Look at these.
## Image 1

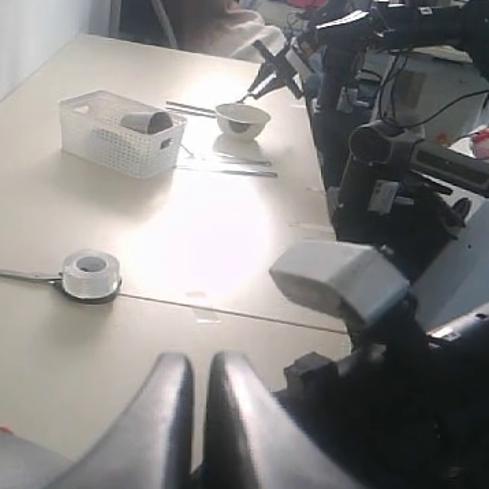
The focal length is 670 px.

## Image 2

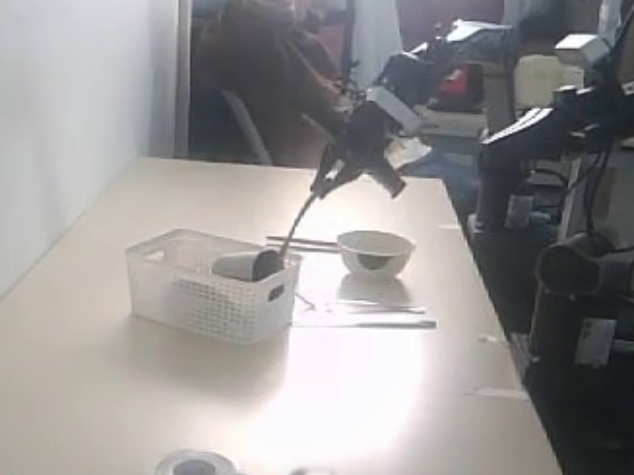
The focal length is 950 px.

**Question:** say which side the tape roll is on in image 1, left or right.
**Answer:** left

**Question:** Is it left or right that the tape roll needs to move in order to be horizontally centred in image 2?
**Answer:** right

